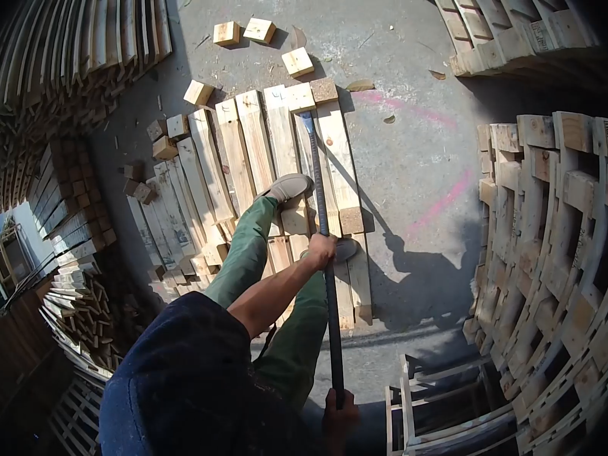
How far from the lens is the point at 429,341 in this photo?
1.360m

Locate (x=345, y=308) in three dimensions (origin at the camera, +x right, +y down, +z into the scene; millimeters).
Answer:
(229, 438, 1207)

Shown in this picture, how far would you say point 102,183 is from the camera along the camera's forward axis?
1219 mm

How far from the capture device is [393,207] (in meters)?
1.007

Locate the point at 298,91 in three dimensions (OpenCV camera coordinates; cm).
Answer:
(-1.8, -53.1, 80.3)

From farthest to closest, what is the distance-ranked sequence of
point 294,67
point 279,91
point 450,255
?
point 450,255, point 279,91, point 294,67

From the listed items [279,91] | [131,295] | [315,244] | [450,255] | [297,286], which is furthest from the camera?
[131,295]

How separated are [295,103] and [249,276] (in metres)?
0.662

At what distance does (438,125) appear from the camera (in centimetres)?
84.5

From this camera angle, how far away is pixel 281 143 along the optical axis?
0.967m

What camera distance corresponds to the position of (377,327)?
4.286 feet

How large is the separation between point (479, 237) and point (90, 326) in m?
2.613

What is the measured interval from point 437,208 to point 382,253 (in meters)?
0.351

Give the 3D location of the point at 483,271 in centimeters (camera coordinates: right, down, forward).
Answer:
(91.6, 21.9, 91.8)

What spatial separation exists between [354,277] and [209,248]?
29.67 inches

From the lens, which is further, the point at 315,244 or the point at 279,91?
the point at 279,91

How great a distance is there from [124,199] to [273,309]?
1.426 m

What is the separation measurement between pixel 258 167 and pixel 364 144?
1.568ft

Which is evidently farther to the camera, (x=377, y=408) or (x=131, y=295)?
(x=377, y=408)

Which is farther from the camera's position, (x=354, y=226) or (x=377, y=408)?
(x=377, y=408)

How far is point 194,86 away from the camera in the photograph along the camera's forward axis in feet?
2.722

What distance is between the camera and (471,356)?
1.325 m

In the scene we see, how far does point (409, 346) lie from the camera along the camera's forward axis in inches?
54.79
